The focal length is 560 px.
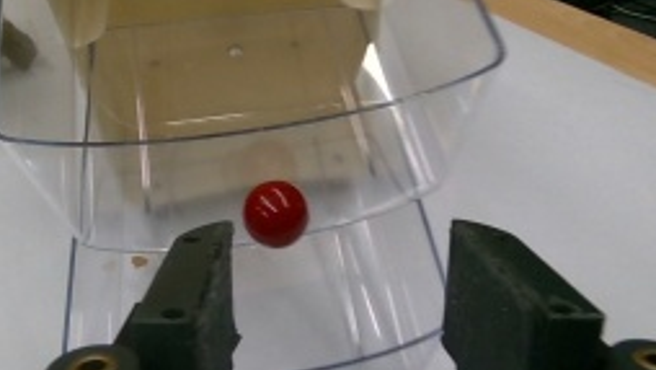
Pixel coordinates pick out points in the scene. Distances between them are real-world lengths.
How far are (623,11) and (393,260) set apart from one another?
2039 mm

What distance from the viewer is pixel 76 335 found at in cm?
23.7

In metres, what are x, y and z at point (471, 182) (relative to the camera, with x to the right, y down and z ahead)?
(0.077, -0.001, 0.312)

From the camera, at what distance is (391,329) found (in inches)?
9.52

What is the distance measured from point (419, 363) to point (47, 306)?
17.0 cm

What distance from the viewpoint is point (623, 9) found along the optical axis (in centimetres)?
198.9

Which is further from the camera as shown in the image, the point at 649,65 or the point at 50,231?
the point at 649,65

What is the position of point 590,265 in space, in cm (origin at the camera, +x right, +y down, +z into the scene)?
(12.3, 3.8, 27.0)

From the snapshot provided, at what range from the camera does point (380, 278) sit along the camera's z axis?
10.35 inches

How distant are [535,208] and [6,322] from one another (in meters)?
0.265

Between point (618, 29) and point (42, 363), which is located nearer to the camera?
point (42, 363)

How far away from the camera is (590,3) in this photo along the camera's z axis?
1921 mm

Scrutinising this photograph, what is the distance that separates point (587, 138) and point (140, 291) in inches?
10.47

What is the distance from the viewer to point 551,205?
0.980 feet

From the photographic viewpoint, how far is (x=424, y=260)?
0.271 metres

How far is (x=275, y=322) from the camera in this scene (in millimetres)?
244

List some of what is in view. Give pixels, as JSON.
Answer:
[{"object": "clear drawers", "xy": [251, 109]}]

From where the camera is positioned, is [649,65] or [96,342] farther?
[649,65]
